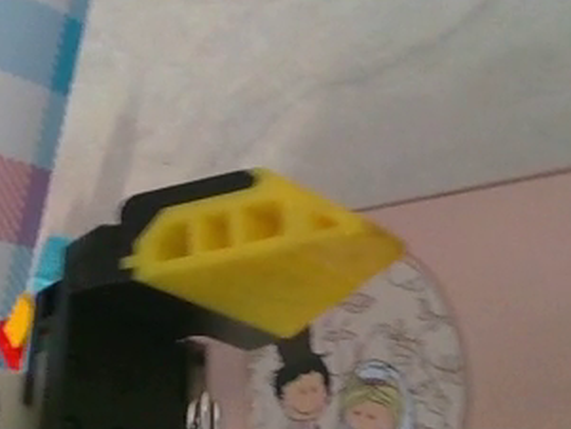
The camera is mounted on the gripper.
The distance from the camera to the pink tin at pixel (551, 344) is 10.1 in.
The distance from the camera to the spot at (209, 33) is 23.2 in.
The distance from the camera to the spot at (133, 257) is 6.5 in.
